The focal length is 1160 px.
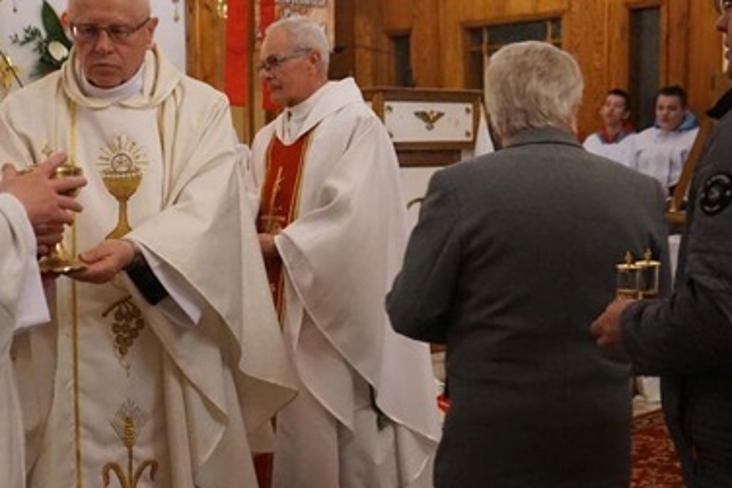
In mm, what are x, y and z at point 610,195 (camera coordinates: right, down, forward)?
(486, -97, 2297)

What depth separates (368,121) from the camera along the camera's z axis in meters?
3.56

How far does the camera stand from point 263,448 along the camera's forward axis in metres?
3.29

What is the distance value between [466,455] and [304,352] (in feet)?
4.07

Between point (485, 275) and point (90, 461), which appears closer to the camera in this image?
point (485, 275)

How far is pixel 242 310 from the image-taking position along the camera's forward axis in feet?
9.66

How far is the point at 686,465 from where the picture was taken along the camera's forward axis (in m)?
2.03

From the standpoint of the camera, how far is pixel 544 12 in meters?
10.6

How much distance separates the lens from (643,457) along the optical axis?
205 inches

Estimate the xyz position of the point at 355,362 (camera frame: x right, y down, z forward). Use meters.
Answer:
(-0.03, 0.35, 3.43)

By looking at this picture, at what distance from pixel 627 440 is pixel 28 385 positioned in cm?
143

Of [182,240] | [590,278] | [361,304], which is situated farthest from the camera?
[361,304]

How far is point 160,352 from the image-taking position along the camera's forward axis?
2.89 m

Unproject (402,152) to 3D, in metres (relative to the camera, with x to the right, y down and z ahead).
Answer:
(0.21, -0.53, 6.77)

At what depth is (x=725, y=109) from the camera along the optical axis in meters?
1.96

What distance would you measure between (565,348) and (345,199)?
1.26 m

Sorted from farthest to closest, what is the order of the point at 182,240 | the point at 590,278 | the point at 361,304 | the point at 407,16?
the point at 407,16 → the point at 361,304 → the point at 182,240 → the point at 590,278

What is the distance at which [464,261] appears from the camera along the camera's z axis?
2291 mm

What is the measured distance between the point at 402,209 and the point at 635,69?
23.2 feet

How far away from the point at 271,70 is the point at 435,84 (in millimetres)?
8127

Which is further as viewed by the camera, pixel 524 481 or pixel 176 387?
pixel 176 387

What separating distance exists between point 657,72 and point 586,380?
824 centimetres

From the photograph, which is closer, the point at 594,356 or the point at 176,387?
the point at 594,356
